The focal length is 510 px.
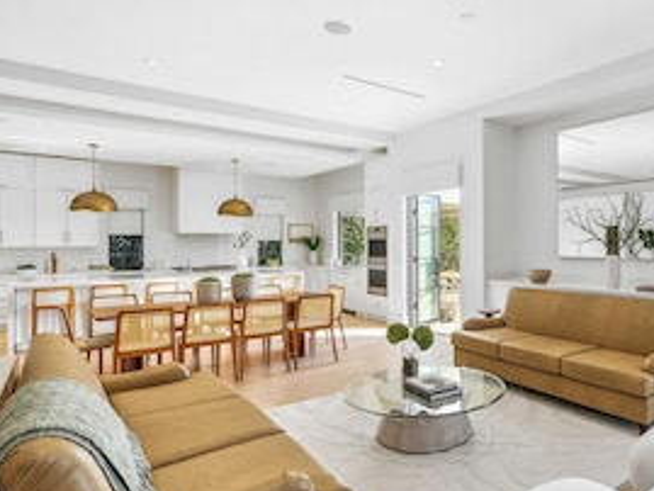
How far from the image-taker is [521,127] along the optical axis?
5.91 metres

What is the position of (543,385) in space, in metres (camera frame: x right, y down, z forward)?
(1.74, 1.10, 3.72)

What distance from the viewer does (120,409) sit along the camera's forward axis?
3184mm

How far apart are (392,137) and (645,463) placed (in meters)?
6.08

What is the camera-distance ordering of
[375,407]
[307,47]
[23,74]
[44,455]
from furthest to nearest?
[23,74], [307,47], [375,407], [44,455]

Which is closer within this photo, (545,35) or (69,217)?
(545,35)

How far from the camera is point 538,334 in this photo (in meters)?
4.41

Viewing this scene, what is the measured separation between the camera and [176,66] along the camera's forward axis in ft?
17.0

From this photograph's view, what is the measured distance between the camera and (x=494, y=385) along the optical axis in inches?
125

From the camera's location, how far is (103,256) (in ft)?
32.3

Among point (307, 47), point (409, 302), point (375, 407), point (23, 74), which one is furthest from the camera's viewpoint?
point (409, 302)

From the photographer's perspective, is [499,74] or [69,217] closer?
[499,74]

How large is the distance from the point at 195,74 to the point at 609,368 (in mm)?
4488

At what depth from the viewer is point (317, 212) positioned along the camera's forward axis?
432 inches

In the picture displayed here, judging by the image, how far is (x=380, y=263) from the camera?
337 inches

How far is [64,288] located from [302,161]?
369cm

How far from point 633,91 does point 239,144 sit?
509 cm

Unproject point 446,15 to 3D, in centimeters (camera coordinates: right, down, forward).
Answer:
(91, -165, 357)

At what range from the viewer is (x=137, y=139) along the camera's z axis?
754 cm

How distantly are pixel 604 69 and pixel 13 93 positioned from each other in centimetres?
571

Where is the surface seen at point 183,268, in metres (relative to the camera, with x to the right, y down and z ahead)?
(-2.14, 0.39, 9.73)

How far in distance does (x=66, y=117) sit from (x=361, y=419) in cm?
477
